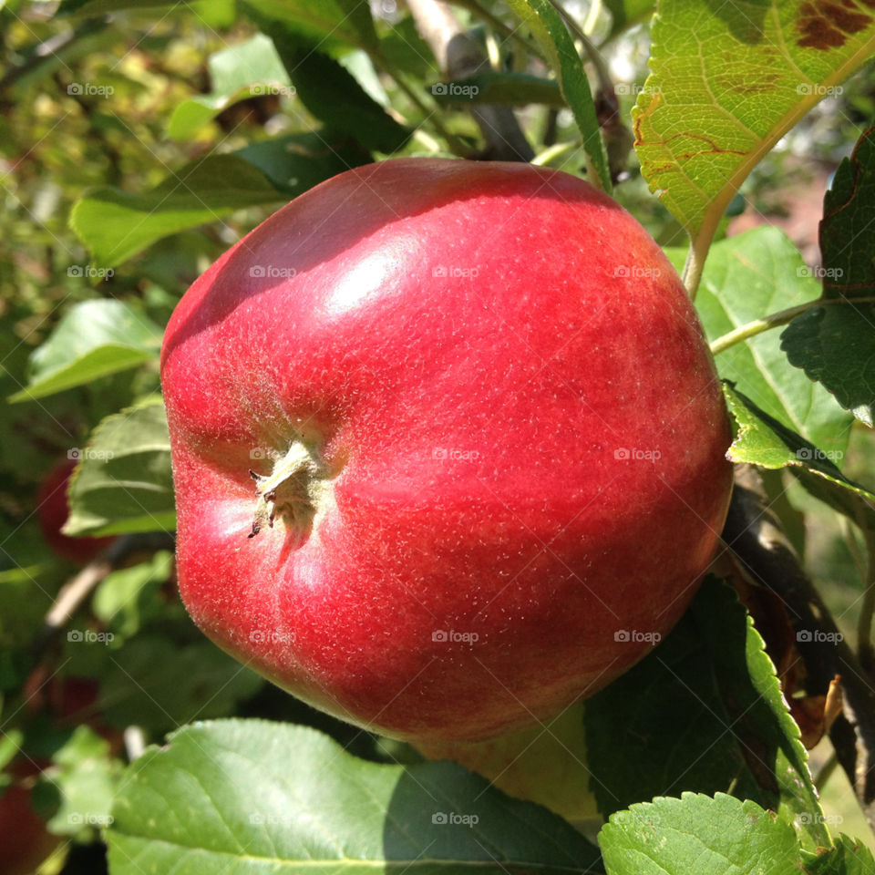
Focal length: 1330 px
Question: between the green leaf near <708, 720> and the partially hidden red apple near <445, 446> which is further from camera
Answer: I'd go with the green leaf.

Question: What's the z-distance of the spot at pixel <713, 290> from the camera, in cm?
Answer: Depth: 24.9 cm.

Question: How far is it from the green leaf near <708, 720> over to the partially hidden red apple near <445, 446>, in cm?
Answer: The distance is about 6.2 cm.

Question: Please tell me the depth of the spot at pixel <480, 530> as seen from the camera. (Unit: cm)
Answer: Roughly 16.2 cm from the viewpoint.

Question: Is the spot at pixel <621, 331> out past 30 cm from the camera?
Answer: no

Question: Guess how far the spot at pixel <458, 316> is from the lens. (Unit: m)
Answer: The camera is 0.165 m from the spot at pixel <458, 316>.

